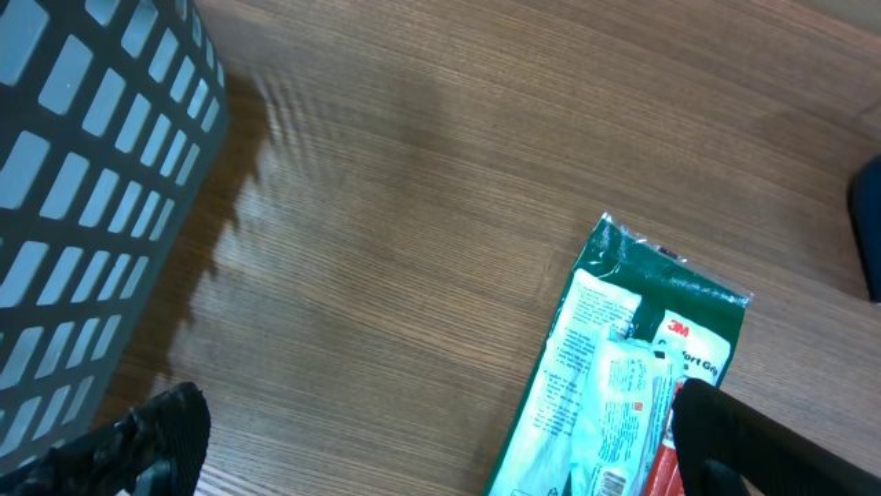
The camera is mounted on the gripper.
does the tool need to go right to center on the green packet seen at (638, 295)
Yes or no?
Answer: yes
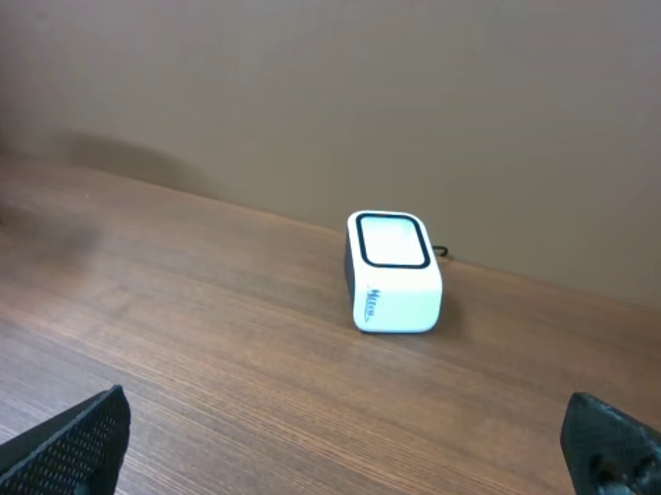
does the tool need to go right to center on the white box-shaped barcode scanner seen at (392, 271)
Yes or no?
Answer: yes
